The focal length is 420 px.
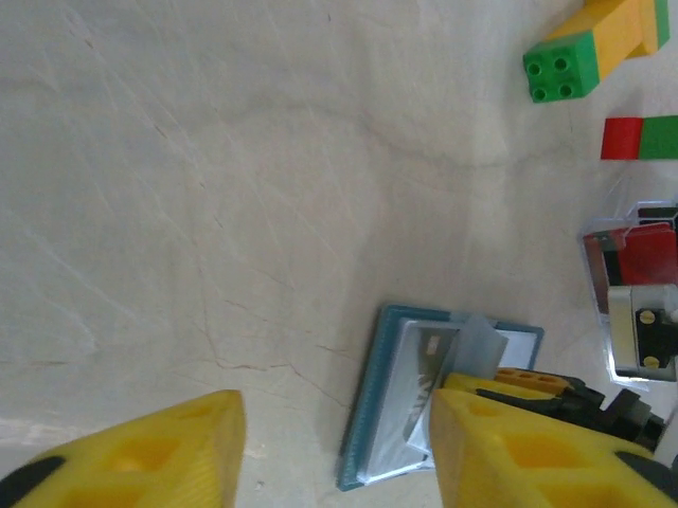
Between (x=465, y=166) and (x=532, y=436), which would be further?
(x=465, y=166)

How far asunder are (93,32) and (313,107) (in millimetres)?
83

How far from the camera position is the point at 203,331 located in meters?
0.17

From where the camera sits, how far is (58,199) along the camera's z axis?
0.439 feet

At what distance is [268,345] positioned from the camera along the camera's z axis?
0.19 metres

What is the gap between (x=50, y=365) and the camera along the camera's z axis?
0.462ft

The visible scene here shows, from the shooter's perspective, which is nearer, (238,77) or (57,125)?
(57,125)

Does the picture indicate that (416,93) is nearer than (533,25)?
Yes

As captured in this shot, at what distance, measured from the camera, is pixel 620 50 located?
9.97 inches

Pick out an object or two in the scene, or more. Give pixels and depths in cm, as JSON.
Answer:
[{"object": "red card", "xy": [648, 254], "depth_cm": 31.4}, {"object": "yellow-and-black card", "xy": [646, 337], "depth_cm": 18.1}]

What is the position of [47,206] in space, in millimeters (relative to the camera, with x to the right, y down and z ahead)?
(-92, -16, 132)

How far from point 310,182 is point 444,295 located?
0.12 m

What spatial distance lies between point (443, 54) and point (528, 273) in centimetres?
16.5

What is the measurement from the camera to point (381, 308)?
223 mm

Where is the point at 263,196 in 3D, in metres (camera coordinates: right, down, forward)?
(-0.029, -0.025, 0.174)

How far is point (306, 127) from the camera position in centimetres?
17.9

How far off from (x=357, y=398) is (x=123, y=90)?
0.18 m

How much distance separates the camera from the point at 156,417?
0.250 feet
